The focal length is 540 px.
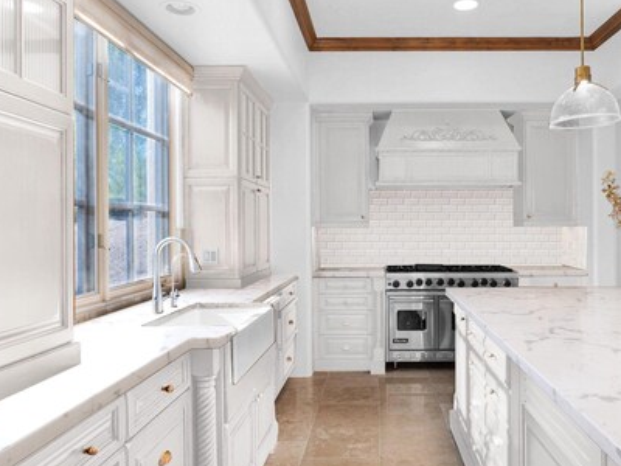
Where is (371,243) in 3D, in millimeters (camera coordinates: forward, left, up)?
(5535, -649, -103)

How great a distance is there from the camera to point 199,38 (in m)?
3.29

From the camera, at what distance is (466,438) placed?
2.91 metres

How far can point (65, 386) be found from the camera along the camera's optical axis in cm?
148

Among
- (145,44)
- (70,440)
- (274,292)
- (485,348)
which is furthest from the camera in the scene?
(274,292)

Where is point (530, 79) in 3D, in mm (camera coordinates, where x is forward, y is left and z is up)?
(4441, -1912, 1333)

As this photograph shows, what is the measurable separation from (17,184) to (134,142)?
6.35ft

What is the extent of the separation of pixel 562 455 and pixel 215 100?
3.24 m

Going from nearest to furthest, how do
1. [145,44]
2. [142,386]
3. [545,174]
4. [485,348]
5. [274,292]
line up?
1. [142,386]
2. [485,348]
3. [145,44]
4. [274,292]
5. [545,174]

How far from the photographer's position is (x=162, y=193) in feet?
12.2

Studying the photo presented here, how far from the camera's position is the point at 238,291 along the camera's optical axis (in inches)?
146

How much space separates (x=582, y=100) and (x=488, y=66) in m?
2.20

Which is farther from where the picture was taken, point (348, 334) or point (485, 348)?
point (348, 334)

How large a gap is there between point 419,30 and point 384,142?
1.06 metres

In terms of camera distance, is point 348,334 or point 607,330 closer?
point 607,330

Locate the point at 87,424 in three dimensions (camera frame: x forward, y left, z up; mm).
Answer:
(1414, 543, -474)

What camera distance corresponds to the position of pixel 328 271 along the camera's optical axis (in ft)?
16.7

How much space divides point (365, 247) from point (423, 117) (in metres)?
1.46

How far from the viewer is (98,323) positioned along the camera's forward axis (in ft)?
8.39

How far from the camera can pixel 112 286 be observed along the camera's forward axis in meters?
3.02

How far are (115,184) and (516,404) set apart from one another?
2.33 meters

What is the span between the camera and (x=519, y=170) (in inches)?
195

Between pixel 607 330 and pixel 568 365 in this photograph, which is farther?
pixel 607 330
